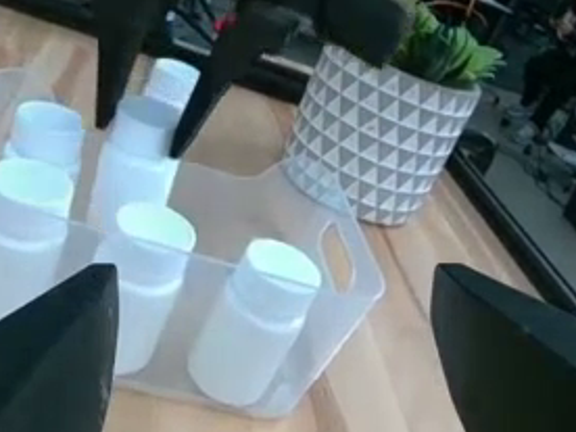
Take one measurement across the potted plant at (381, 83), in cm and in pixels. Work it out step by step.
Real size ≈ 12.3 cm
Endpoints: (323, 51), (462, 127)
Size in the image = √((462 − 323)² + (127 − 51)²) = 158 px
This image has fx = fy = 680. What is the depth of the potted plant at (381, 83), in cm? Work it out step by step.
Distance from the camera = focal length × real size / size in the image = 680 × 12.3 / 158 = 52.9 cm
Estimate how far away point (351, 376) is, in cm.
37.3
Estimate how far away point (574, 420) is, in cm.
7.6
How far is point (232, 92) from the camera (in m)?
0.72
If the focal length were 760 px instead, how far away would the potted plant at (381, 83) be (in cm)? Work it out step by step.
Distance from the camera = focal length × real size / size in the image = 760 × 12.3 / 158 = 59.2 cm
